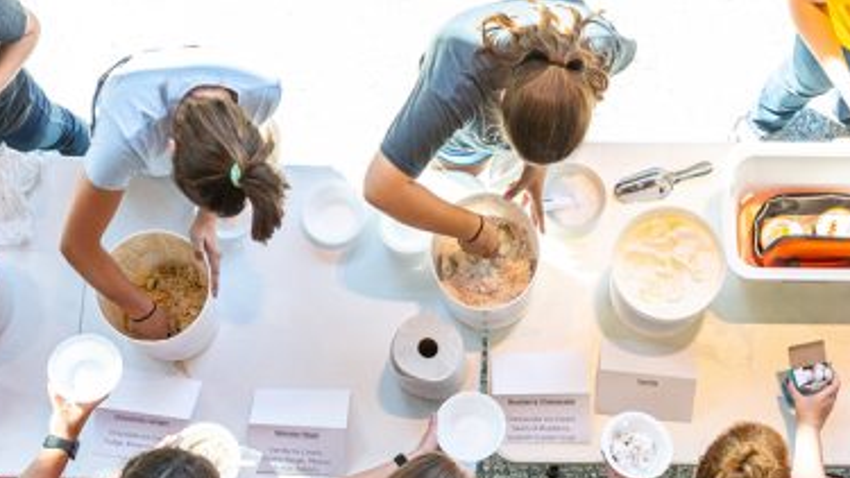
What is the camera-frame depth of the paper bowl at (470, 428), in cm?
270.3
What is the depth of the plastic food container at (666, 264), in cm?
284.8
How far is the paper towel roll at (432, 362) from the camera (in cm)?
276.6
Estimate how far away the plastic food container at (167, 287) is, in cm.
283.4
